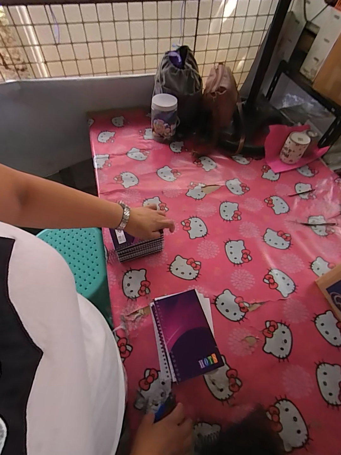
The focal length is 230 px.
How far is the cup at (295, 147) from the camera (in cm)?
92.4
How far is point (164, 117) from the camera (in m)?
0.889
